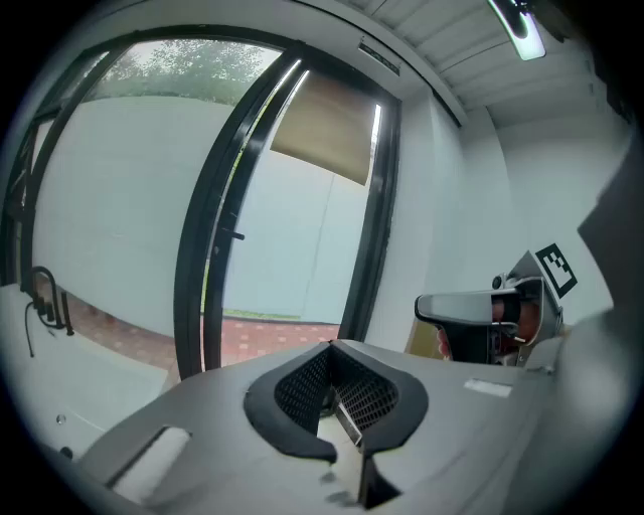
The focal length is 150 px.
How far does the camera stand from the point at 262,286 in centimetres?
67.0

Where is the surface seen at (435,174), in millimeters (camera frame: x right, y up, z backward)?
(595, 445, -643)

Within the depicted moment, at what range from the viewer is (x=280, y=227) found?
683 millimetres

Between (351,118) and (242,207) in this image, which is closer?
(242,207)

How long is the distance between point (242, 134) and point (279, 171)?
0.239 m

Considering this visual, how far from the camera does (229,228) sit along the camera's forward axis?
59.4cm

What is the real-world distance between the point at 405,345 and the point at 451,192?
832 millimetres

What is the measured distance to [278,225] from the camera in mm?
680

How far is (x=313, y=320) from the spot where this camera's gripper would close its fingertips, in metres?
0.732

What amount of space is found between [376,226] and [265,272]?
65.9 centimetres

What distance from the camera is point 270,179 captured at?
64.9 centimetres

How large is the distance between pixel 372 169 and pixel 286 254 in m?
0.731

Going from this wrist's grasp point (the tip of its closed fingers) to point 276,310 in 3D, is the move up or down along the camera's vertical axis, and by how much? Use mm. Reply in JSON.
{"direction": "down", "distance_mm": 206}

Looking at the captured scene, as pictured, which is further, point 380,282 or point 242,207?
point 380,282

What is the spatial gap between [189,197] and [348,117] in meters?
0.988

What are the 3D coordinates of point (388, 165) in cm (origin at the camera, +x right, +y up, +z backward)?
(42.0, 59.6, -84.8)

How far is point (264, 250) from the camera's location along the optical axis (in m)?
0.663

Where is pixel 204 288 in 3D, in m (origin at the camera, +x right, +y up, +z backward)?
(-0.527, -0.137, -0.566)

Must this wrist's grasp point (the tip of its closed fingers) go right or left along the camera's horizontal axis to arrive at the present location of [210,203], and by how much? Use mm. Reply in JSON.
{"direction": "left", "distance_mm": 439}

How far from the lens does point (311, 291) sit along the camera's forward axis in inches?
29.81

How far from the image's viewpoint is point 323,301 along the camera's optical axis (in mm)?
786

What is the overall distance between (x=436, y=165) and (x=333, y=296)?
0.919 metres

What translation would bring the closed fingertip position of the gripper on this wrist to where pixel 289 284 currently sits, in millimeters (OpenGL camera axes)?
(-174, -76, -605)

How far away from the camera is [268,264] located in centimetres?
67.3
